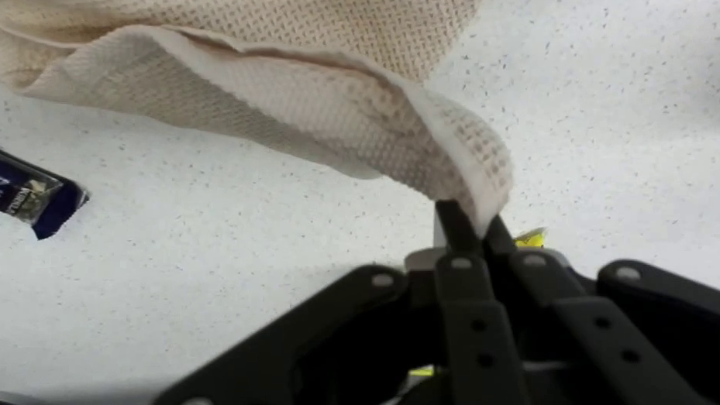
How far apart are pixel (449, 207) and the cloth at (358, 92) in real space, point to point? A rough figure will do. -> ~3 inches
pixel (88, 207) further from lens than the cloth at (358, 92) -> yes
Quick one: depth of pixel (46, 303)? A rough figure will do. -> ~18 inches
